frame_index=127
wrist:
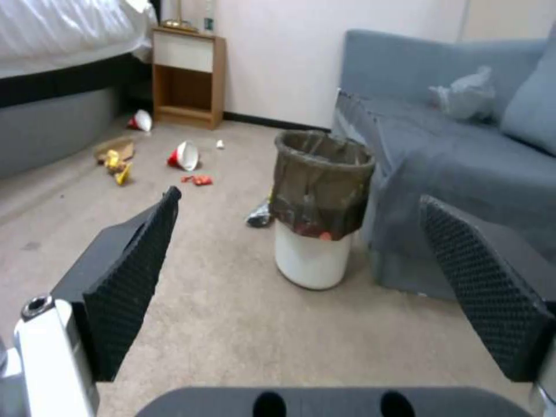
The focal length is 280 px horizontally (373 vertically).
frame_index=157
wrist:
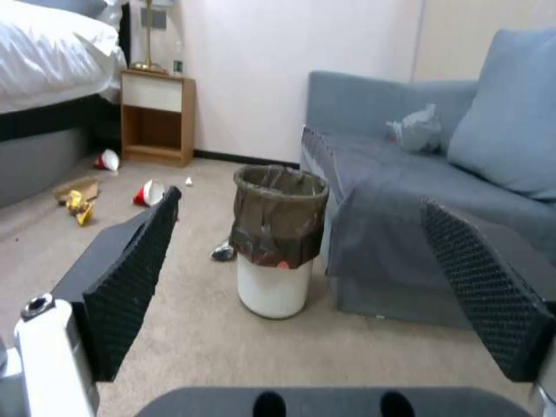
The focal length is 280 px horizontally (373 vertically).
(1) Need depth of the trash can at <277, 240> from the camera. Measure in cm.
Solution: 64.0 centimeters.
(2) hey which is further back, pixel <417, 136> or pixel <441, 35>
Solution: Pixel <441, 35>.
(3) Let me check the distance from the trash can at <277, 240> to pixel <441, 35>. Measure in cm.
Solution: 163.4 centimeters.
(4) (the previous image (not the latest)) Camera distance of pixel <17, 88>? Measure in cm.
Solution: 91.5 centimeters.
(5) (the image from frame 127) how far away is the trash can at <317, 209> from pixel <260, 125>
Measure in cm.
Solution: 151.0 centimeters.
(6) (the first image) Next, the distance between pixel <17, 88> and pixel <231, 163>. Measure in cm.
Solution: 77.7 centimeters.
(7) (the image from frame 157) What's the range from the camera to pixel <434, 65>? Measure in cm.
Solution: 169.4 centimeters.
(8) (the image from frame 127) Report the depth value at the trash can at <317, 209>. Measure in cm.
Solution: 60.9 centimeters.
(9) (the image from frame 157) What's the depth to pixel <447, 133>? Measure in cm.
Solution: 130.1 centimeters.
